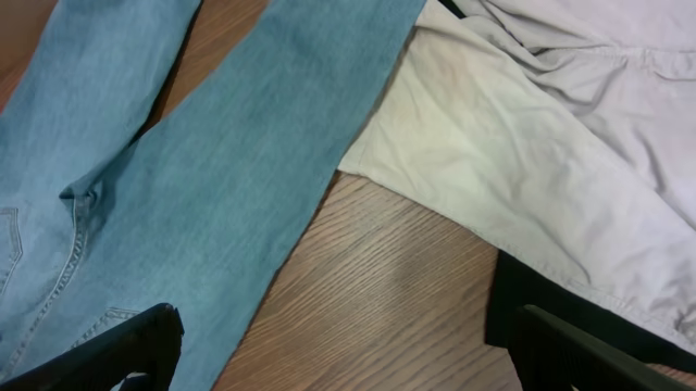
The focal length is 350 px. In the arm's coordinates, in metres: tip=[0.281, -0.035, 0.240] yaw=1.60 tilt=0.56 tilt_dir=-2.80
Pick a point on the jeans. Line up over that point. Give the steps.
Jeans: pixel (156, 221)
Spot straight below the gripper: (394, 256)
Offset right in the picture ≈ -0.269 m
Offset up in the picture ≈ 0.033 m
Picture right, in the arm's axes = (cos(yaw), sin(yaw)) = (cos(1.60), sin(1.60)) = (-0.029, 1.000)
Picture up, in the arm's axes = (-sin(yaw), cos(yaw)) = (-1.000, -0.029)
Move = offset right × picture right + offset up × picture up = -0.269 × (-0.029, 1.000) + 0.033 × (-1.000, -0.029) = (-0.025, -0.270) m
Target = tip + move = (0.281, -0.035) + (-0.025, -0.270) = (0.256, -0.305) m
Length of the move = √((-0.025)² + (-0.270)²) = 0.271 m
Lined up already (within 0.02 m)? 0.271 ≥ 0.02, so no
